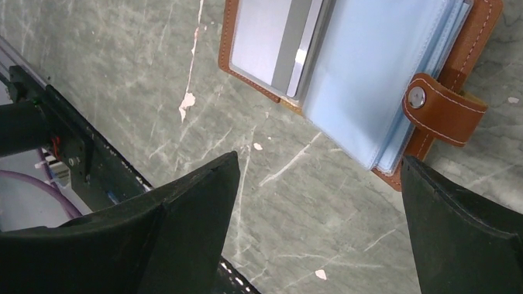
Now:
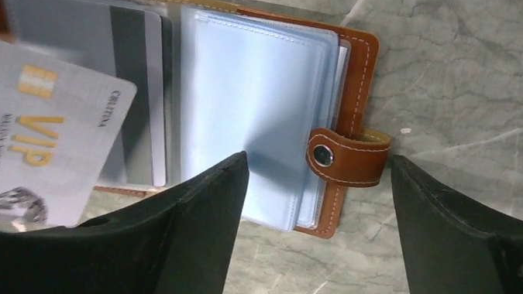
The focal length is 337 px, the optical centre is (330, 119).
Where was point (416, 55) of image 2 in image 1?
out of view
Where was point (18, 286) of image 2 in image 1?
on the gripper
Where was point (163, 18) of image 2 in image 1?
out of view
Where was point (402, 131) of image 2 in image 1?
[509, 99]
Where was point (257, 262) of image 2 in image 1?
[340, 192]
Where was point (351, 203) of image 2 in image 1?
[440, 159]
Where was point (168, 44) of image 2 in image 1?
out of view
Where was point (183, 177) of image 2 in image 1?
[308, 96]
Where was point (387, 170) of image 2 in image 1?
[484, 135]
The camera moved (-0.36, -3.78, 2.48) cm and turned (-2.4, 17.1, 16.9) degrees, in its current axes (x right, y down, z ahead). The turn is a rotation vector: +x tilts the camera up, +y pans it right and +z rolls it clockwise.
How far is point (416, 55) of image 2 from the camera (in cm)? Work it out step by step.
Match in image 1: out of view, so can't triangulate
Estimated depth ≈ 13.4 cm
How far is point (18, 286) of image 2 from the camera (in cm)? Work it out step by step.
Match in image 1: it moves with the camera, so can't triangulate
Estimated depth ≈ 4.5 cm
